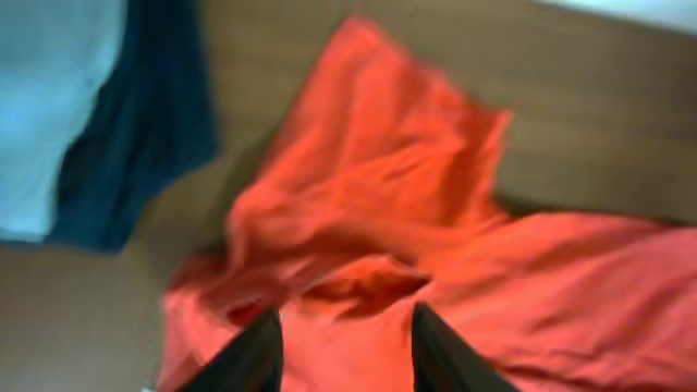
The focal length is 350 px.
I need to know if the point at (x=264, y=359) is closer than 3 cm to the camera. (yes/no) no
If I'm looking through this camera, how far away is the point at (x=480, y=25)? 32.1 cm
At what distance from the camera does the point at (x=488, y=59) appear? 32.3 cm
